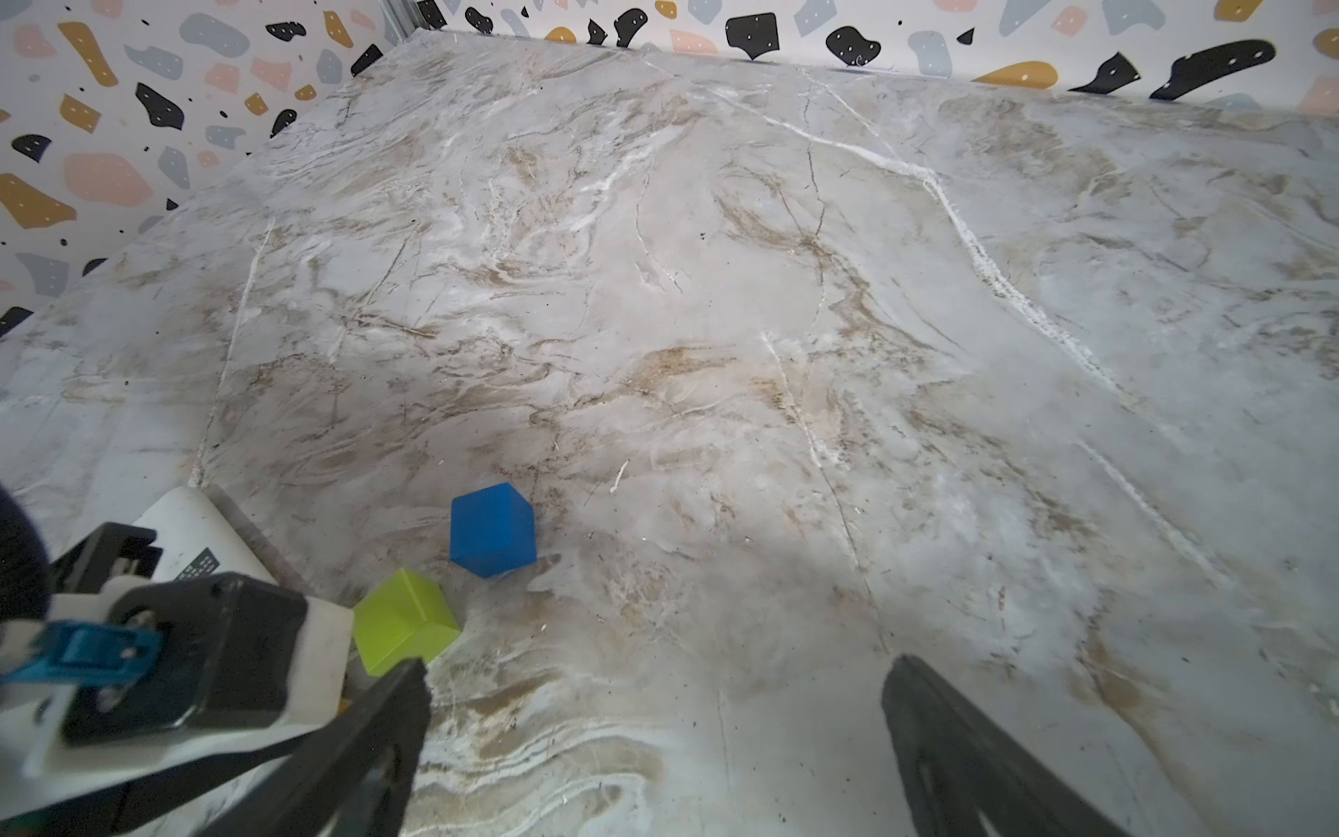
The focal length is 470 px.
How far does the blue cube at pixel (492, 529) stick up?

It's 30 millimetres tall.

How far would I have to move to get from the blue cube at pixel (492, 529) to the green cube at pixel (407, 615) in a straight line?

It comes to 48 millimetres.

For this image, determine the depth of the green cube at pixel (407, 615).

I'd estimate 205 millimetres.

